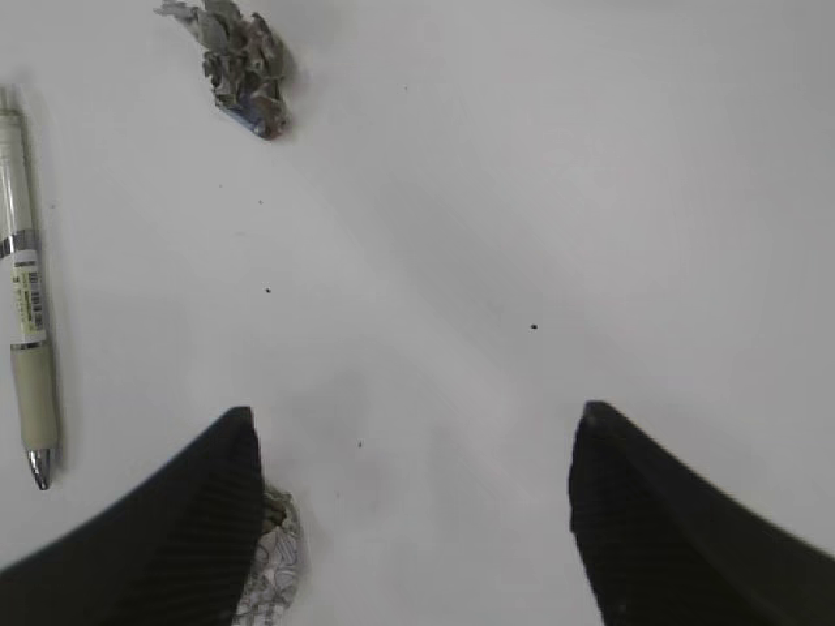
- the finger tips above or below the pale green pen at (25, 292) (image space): below
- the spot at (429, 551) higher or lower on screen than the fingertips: lower
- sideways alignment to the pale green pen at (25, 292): left by 14 cm
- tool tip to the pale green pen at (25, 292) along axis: 11 cm
